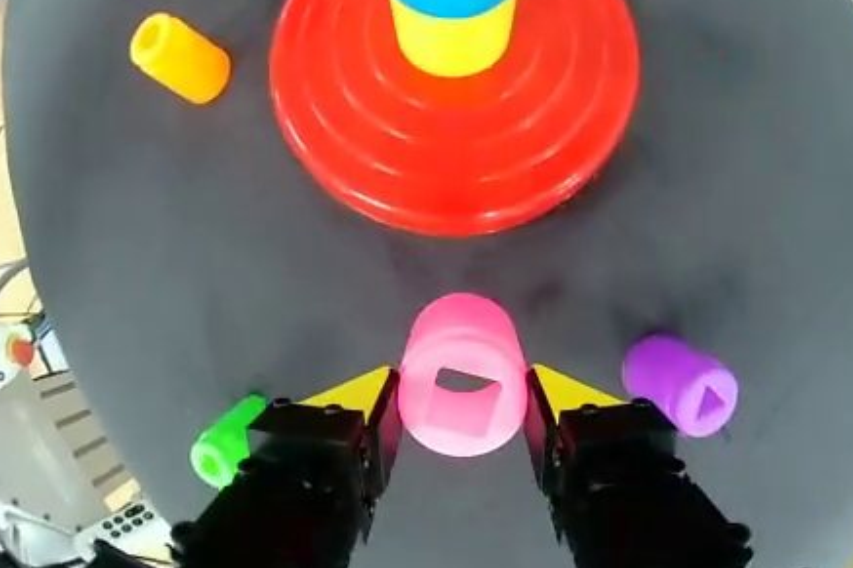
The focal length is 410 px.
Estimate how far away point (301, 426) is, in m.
0.069
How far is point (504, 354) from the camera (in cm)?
9.9
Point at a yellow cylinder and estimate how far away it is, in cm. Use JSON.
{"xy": [172, 51], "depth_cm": 13.5}
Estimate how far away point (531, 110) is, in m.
0.161
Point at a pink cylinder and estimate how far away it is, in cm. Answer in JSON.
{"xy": [463, 332], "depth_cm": 10.0}
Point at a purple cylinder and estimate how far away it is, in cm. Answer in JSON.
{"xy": [688, 383], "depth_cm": 13.0}
